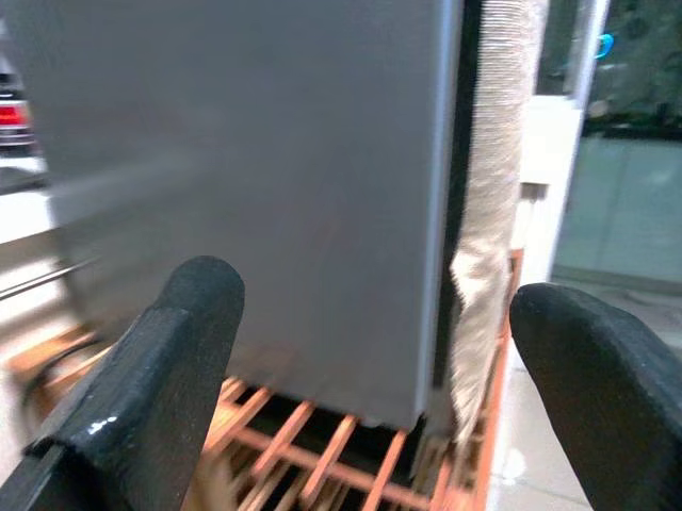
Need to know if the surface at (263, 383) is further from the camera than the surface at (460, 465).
Yes.
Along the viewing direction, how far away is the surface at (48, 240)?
~447 mm.
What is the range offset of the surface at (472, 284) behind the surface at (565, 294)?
~218 mm.
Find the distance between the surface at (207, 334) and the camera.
~79 mm.
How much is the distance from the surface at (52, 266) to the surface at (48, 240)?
~32 mm.
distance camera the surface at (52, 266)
~461 mm.
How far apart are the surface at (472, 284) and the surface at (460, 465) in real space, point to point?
~151 mm.
